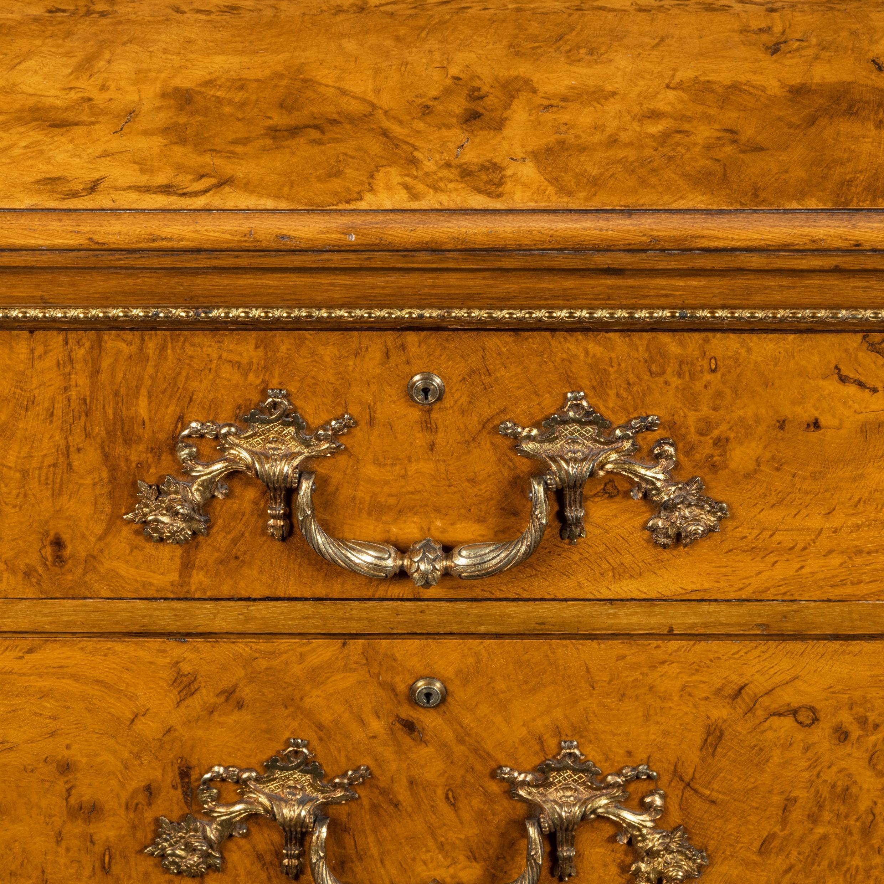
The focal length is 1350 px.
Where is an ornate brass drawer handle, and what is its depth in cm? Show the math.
Location: (425, 558)
Opposite edges: (138, 487), (726, 509)
Size in the image = √((726 - 138)² + (509 - 487)²) = 588 px
Real size ≈ 30.0 cm
Depth = focal length × real size / size in the image = 1350 × 30.0 / 588 = 68.9 cm
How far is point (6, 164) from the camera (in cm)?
67.7
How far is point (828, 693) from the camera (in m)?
0.713
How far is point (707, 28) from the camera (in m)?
0.721
